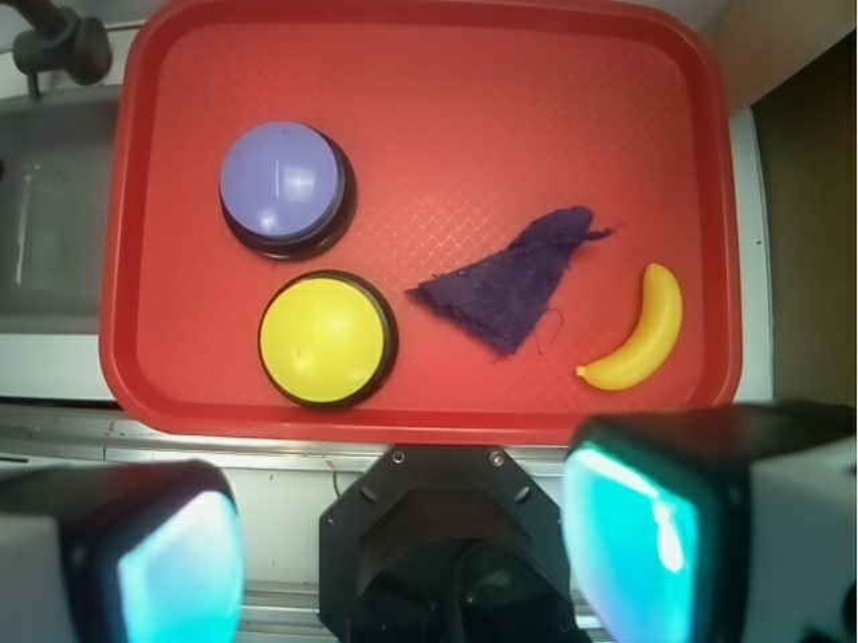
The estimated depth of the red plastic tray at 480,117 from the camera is 293 millimetres.
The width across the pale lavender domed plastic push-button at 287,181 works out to 78 millimetres.
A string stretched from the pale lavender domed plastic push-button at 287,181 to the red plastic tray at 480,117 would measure 138 millimetres.
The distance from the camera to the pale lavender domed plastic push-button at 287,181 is 251 millimetres.
